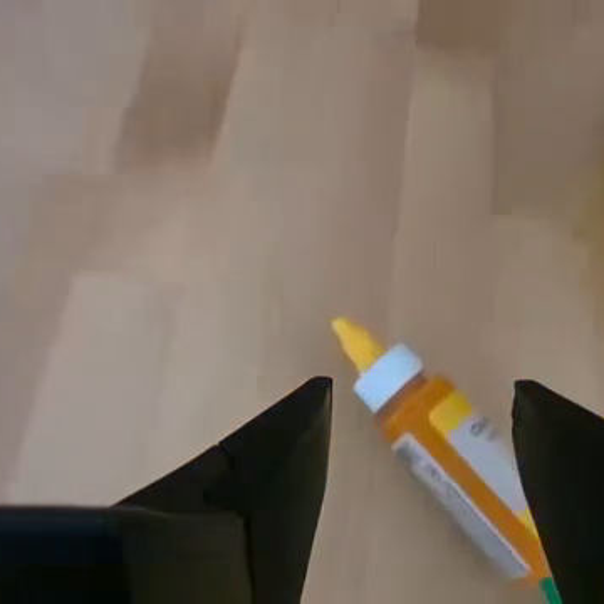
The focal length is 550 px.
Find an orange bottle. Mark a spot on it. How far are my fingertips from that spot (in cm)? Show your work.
Where the fingertips would meet: pixel (419, 402), depth: about 11.0 cm
Orange bottle: pixel (448, 462), depth: about 19.5 cm
Ahead = object depth - fingertip depth = 19.5 - 11.0 = 8.5 cm
Right of the fingertips: about 1.9 cm
Down from the fingertips: about 3.7 cm
Total distance = sqrt(ahead^2 + right^2 + down^2) = sqrt(8.5^2 + 1.9^2 + 3.7^2) = 9.5 cm
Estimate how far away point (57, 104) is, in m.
0.268
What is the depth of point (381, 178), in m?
0.272
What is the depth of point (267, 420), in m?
0.084
